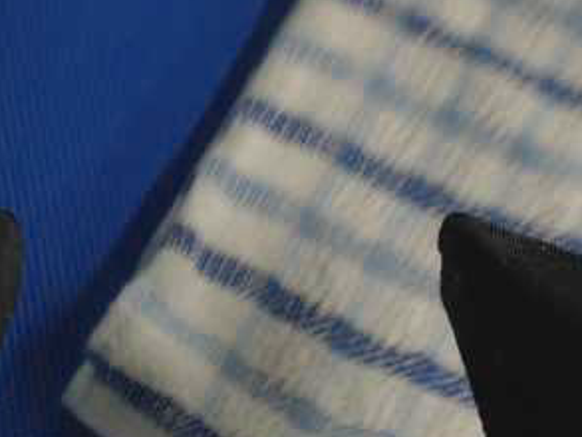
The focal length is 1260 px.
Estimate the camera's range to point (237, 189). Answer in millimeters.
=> Roughly 197 millimeters.
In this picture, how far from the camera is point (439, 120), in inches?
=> Close to 8.0 inches.
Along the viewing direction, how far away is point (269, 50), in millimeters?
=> Roughly 204 millimeters from the viewpoint.
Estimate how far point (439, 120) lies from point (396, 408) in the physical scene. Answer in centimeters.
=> Approximately 4.7 centimeters.
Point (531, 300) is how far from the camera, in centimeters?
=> Close to 13.0 centimeters.
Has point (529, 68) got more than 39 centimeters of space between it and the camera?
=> no
